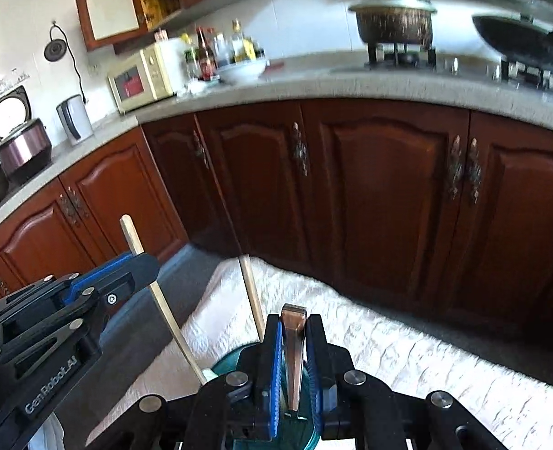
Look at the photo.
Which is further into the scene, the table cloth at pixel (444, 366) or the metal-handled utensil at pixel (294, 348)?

The table cloth sits farther back.

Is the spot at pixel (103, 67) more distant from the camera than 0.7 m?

Yes.

